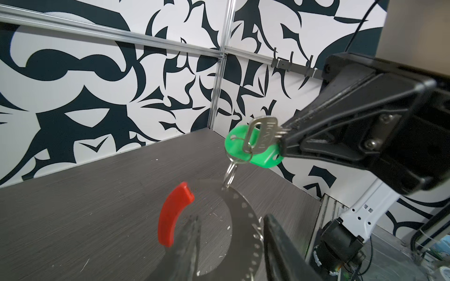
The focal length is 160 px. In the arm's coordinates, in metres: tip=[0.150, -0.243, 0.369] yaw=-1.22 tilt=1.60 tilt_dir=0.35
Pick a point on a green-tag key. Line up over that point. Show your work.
Green-tag key: pixel (265, 136)
Going straight down, the gripper lands: below the picture
Error right in the picture ≈ 0.012 m
Error up in the picture ≈ 0.021 m
Picture right, in the arm's axes = (cos(yaw), sin(yaw)) = (cos(-1.22), sin(-1.22)) = (0.344, -0.939)
Picture up, in the arm's axes = (-sin(yaw), cos(yaw)) = (0.939, 0.344)
Move = error right × picture right + error up × picture up = 0.012 × (0.344, -0.939) + 0.021 × (0.939, 0.344) = (0.024, -0.004) m
New position = tip + move = (0.150, -0.243) + (0.024, -0.004) = (0.174, -0.247) m
Distance to move = √(0.024² + (-0.004)²) = 0.024 m
Lined up to begin with (within 0.02 m)? 0.024 ≥ 0.02, so no
